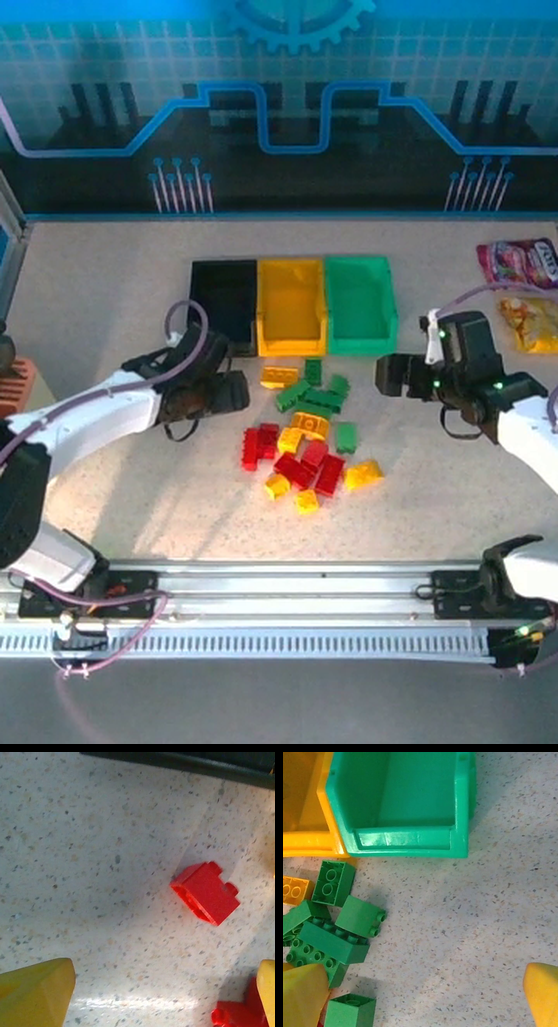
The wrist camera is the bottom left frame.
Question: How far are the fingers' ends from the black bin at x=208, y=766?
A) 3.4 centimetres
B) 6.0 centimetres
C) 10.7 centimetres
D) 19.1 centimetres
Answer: C) 10.7 centimetres

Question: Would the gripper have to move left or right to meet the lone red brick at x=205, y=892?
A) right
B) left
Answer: A) right

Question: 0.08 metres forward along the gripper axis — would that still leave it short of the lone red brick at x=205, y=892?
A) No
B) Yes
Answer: A) No

